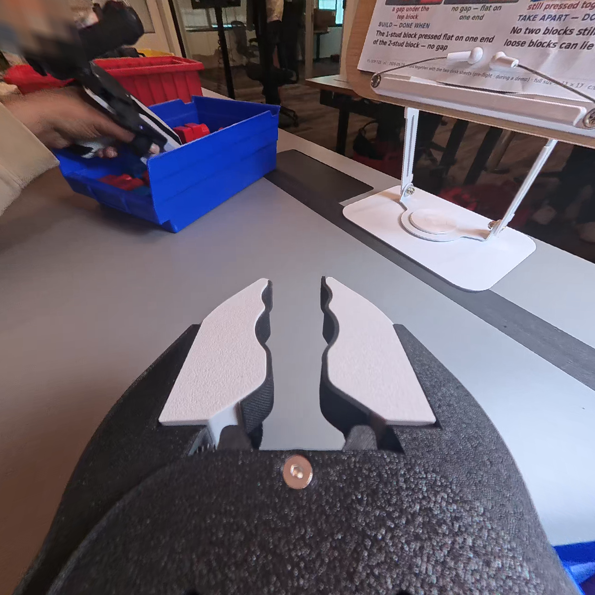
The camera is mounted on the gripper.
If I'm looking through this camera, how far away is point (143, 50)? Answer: Its depth is about 95.1 cm.
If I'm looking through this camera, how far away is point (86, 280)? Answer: Its depth is about 29.5 cm.
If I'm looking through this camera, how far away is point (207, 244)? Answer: Its depth is about 33.9 cm.
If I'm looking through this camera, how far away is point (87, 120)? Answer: Its depth is about 31.8 cm.
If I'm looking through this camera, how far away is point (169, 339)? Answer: Its depth is about 23.9 cm.
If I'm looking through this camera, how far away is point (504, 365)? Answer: Its depth is about 21.8 cm.
